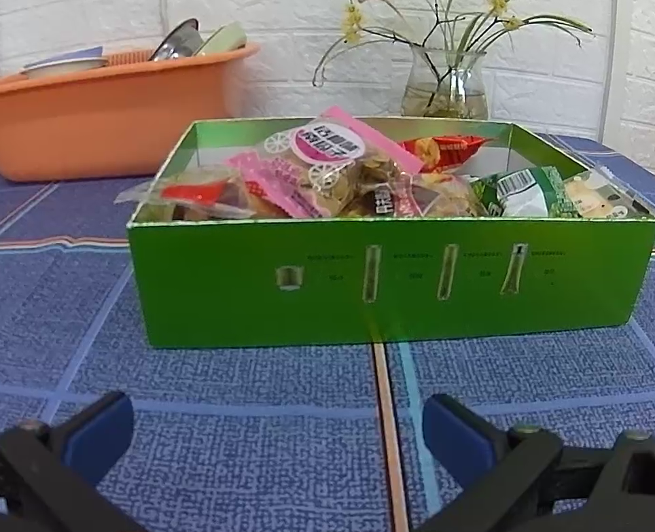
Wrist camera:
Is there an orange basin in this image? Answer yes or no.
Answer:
Yes
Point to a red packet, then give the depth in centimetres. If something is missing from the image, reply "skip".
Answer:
448,148, 34.3cm
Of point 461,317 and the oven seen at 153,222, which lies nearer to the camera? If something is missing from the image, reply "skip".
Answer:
skip
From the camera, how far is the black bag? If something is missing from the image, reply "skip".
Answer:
skip
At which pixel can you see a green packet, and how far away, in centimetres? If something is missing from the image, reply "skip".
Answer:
526,192, 24.2cm
